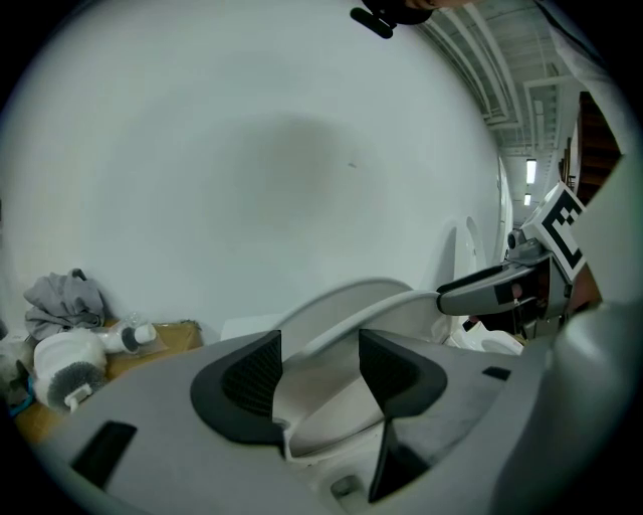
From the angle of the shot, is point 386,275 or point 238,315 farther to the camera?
point 386,275

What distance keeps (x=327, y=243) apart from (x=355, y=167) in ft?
0.720

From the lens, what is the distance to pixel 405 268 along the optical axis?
1.716 ft

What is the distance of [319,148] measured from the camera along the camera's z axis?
0.321m

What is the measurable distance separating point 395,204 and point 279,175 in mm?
356

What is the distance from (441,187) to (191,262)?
0.922 meters

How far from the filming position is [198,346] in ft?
0.867

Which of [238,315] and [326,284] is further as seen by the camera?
[326,284]

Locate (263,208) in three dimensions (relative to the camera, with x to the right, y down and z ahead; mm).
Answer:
(-119, -101, 303)

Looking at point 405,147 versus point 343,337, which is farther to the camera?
point 405,147

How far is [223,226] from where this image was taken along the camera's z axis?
0.912 ft

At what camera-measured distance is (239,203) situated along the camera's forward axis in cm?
28.2

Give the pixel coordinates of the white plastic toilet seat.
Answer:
(347, 323)

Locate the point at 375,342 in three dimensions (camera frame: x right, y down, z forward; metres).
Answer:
(0.036, 0.056, 0.088)

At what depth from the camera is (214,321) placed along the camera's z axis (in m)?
0.302

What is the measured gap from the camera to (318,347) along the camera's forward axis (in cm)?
10.2

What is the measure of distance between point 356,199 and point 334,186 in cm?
7.2

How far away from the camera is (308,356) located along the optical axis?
101 millimetres
